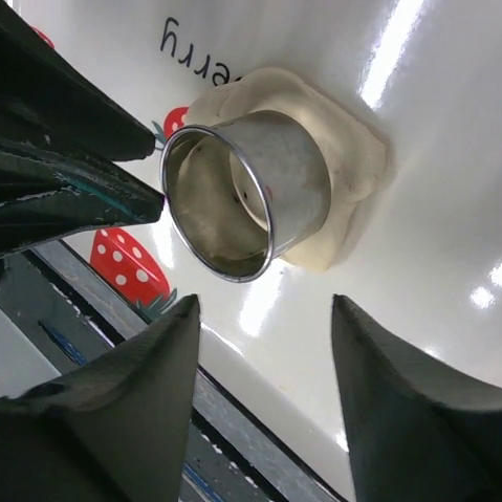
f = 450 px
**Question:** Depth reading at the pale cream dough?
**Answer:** I'd estimate 17.4 cm.

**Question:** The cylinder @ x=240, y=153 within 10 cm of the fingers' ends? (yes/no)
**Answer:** Yes.

